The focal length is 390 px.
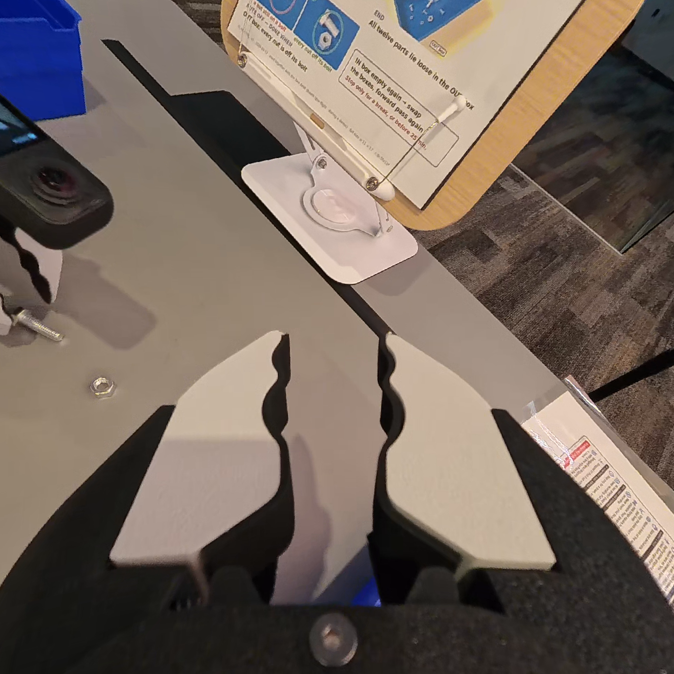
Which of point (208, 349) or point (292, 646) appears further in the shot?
point (208, 349)

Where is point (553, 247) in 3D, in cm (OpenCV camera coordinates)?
(117.6, -47.6, 216.9)

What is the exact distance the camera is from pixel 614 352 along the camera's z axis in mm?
1806

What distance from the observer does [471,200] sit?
34.3 cm

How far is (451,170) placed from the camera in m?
0.342

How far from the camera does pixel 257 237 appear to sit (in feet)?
1.580

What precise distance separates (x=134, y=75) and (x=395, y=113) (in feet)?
1.453

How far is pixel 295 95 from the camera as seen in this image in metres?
0.401

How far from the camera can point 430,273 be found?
53.7 cm

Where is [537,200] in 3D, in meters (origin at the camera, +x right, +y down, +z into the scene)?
(1.200, -0.804, 2.418)

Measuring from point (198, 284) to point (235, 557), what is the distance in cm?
38.8

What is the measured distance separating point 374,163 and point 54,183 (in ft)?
0.856

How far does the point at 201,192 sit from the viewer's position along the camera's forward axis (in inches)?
19.49

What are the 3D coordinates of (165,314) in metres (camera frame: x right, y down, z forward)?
(-0.168, -0.020, 0.384)

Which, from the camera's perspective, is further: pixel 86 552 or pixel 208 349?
pixel 208 349

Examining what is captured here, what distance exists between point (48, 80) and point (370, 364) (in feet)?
1.534

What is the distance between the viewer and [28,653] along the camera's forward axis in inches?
1.85

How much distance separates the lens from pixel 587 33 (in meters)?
0.282

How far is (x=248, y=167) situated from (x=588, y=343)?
5.862 feet

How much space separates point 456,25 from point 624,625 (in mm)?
389
